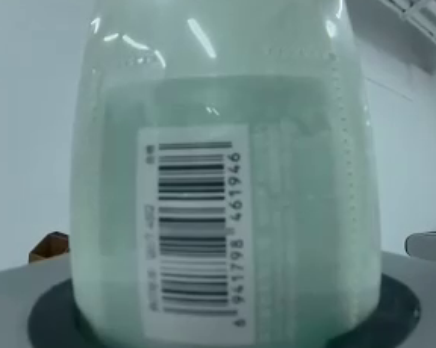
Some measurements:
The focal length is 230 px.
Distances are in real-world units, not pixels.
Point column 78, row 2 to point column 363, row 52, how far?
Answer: 214.9 centimetres
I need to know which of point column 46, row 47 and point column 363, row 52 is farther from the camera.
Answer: Point column 363, row 52
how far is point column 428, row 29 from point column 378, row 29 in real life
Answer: 48.7 centimetres
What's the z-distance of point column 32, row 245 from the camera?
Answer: 90.9 centimetres
